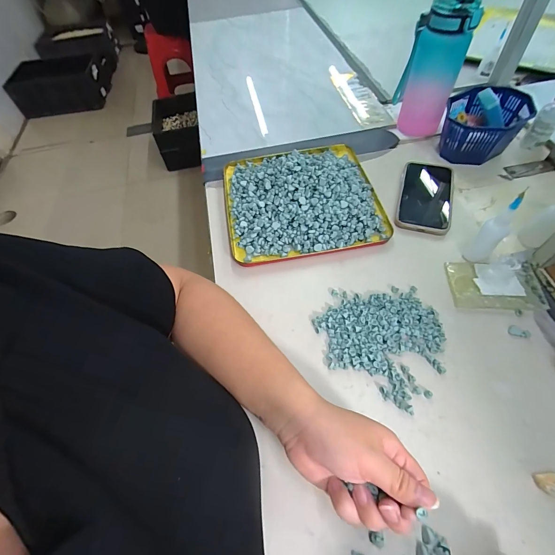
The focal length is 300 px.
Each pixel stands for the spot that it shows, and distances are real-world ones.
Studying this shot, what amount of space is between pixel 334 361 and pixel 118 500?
24.5 centimetres

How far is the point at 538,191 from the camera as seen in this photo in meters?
0.519

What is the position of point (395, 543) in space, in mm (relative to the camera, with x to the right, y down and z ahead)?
(103, 233, 266)

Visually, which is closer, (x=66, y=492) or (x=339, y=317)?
(x=66, y=492)

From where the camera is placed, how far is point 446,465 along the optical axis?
297 mm

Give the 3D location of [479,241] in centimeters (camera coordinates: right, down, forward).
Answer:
(27.1, -4.8, 40.9)

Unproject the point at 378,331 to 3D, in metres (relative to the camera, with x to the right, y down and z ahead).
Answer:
(0.121, 0.065, 0.365)

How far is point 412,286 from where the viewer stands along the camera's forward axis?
0.405 meters

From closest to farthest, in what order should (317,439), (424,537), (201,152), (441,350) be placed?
(317,439) → (424,537) → (441,350) → (201,152)

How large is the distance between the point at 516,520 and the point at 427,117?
72.6cm

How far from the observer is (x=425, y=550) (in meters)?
0.258

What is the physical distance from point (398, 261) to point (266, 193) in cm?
23.0

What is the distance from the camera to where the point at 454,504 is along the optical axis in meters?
0.281

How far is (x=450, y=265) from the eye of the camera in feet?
1.385

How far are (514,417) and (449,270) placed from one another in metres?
0.187

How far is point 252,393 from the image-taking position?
28.6cm

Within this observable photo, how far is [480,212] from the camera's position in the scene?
1.615 feet

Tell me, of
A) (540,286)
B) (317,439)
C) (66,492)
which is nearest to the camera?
(66,492)

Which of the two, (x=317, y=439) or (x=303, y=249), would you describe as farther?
(x=303, y=249)

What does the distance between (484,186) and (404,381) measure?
39.8 cm

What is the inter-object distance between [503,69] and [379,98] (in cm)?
25.7

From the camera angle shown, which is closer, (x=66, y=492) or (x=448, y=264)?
(x=66, y=492)

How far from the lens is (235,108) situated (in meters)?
0.744
